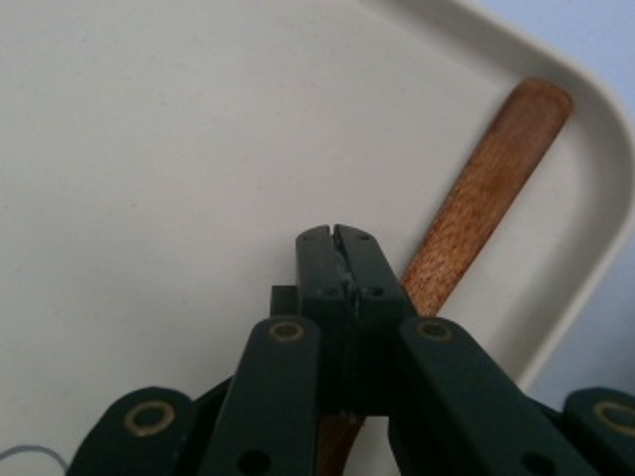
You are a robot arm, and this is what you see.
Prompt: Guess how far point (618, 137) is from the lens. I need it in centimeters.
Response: 11 centimeters

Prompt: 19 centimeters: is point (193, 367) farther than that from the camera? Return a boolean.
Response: false

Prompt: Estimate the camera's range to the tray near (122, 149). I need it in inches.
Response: 5 inches

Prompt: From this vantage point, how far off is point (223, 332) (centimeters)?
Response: 11 centimeters

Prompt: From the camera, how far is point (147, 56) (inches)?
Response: 5 inches

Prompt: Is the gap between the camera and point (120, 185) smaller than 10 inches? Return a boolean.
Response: true

